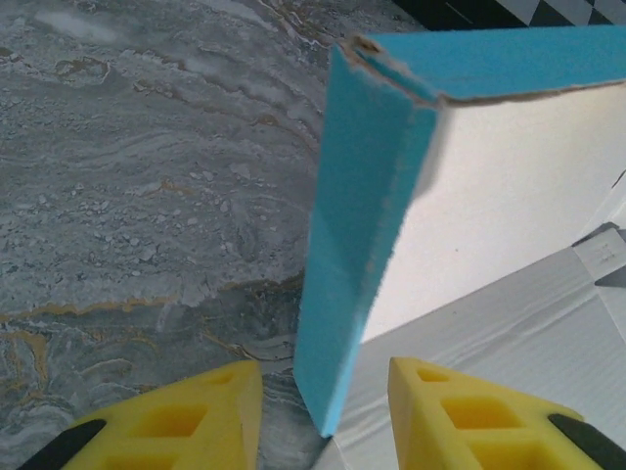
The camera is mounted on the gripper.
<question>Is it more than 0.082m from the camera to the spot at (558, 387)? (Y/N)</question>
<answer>Y</answer>
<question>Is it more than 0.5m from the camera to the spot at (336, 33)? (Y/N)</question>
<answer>N</answer>
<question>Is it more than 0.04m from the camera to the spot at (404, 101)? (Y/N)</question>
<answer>Y</answer>
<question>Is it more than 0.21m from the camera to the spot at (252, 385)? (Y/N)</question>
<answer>N</answer>
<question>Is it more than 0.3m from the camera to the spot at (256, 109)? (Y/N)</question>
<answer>N</answer>
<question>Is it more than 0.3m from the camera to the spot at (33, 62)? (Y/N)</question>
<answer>N</answer>
